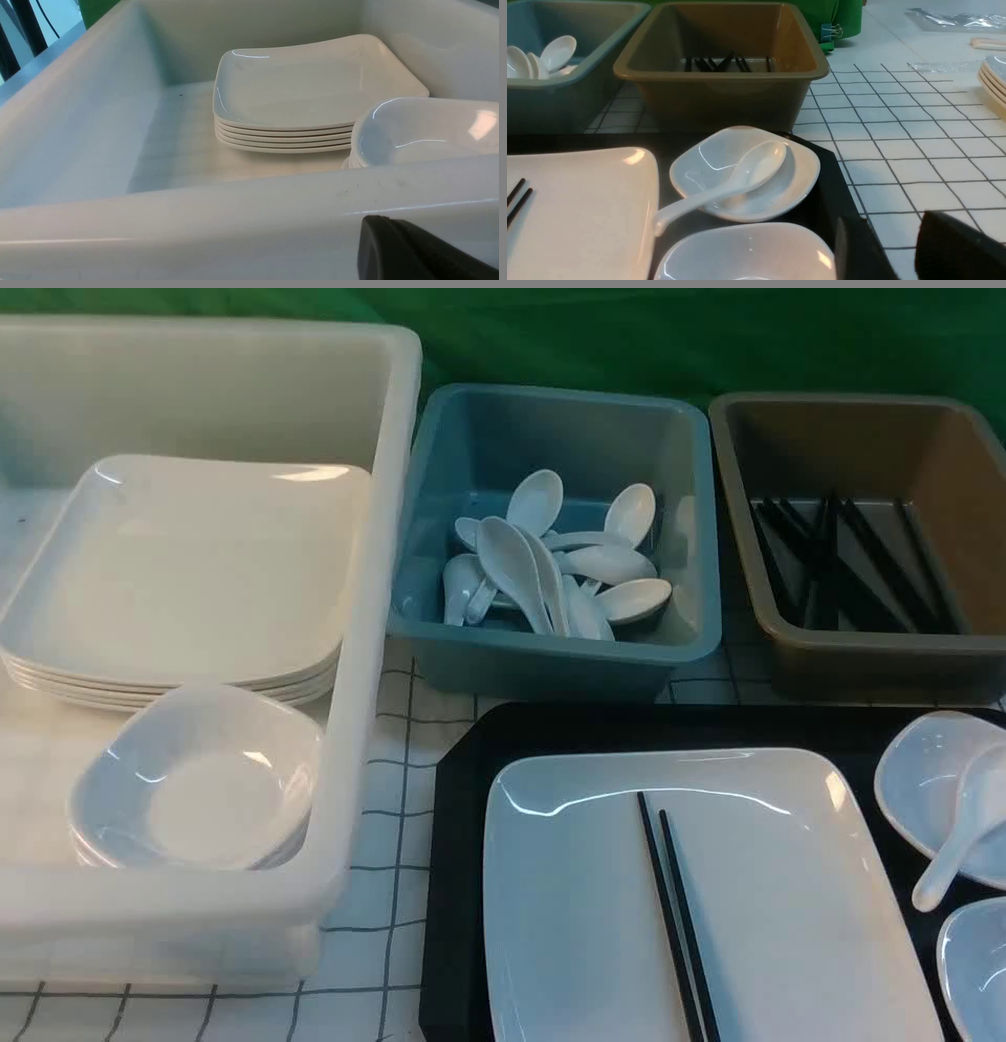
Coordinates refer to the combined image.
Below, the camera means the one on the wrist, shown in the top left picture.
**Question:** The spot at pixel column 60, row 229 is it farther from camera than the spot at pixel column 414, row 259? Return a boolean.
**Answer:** true

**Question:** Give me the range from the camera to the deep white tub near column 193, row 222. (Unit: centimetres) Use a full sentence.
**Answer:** Measured from the camera, the deep white tub near column 193, row 222 is 14.0 centimeters away.

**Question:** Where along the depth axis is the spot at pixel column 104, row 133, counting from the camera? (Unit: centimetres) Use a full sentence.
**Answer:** The spot at pixel column 104, row 133 appears at a camera distance of 36.9 centimeters.

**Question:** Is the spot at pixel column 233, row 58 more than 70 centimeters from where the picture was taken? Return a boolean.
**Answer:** false

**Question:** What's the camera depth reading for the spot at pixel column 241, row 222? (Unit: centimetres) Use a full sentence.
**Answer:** The camera is separated from the spot at pixel column 241, row 222 by 13.8 centimeters.

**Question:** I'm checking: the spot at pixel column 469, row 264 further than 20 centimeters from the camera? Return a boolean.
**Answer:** false

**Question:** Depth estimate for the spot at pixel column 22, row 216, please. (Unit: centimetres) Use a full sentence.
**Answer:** In camera coordinates, the spot at pixel column 22, row 216 has a depth of 15.3 centimeters.

